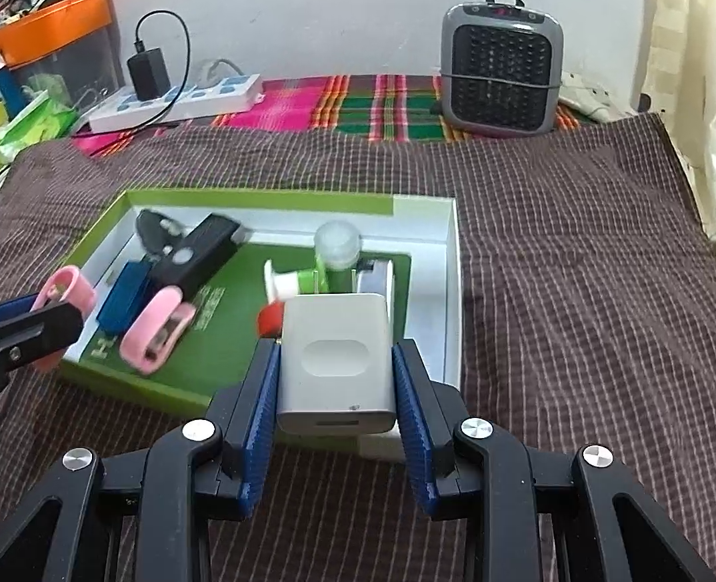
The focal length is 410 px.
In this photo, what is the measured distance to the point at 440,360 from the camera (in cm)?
20.6

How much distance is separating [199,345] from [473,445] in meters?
0.179

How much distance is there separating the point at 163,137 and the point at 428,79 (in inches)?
13.49

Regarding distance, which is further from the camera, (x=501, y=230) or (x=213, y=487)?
(x=501, y=230)

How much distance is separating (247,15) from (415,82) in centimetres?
28.7

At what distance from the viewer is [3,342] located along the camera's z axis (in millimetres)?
106

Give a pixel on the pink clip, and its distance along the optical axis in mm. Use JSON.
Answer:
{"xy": [69, 291], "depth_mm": 143}

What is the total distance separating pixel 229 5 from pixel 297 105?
0.252 m

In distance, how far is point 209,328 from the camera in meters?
0.224

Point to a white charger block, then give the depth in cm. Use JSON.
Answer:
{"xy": [339, 381], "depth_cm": 10.8}

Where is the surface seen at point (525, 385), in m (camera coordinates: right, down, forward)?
(0.079, 0.046, 0.180)

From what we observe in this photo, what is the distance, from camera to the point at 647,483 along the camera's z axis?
14.7cm

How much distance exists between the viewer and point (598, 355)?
0.201 metres

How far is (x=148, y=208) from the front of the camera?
276 mm

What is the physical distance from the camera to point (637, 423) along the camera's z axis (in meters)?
0.169

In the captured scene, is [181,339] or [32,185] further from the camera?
[32,185]

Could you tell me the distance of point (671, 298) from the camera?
216mm

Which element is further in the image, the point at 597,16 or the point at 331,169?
the point at 597,16

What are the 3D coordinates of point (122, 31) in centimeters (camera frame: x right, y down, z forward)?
(-43.2, -46.9, 55.1)
